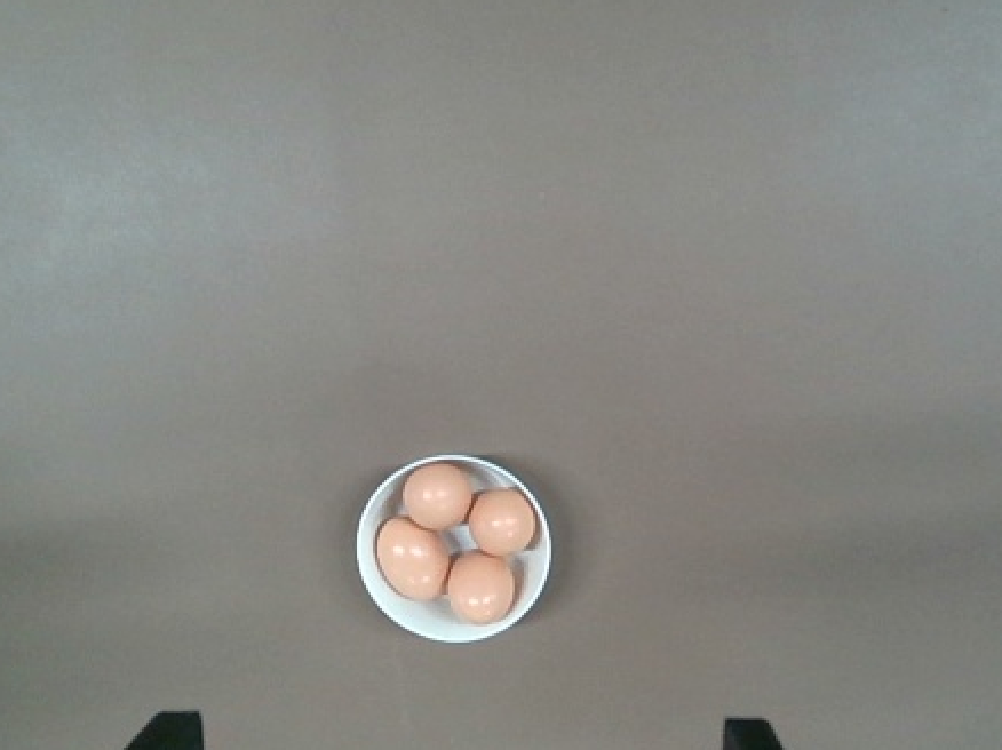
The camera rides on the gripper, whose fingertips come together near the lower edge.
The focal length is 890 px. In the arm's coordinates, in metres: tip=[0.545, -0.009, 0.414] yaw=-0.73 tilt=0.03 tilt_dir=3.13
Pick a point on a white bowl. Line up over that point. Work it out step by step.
White bowl: at (428, 618)
Where the gripper would land: (522, 419)
Offset right in the image ≈ -0.060 m
Offset up in the image ≈ -0.120 m
Image right, in the arm's axes = (cos(yaw), sin(yaw)) = (cos(-0.73), sin(-0.73)) = (0.745, -0.667)
Image up, in the arm's axes = (-sin(yaw), cos(yaw)) = (0.667, 0.745)
Move = offset right × image right + offset up × image up = -0.060 × (0.745, -0.667) + (-0.120) × (0.667, 0.745) = (-0.125, -0.049) m
New position = tip + move = (0.545, -0.009) + (-0.125, -0.049) = (0.420, -0.058) m
Distance to move = √((-0.125)² + (-0.049)²) = 0.134 m
Lined up before the move (within 0.02 m)? 0.134 ≥ 0.02, so no
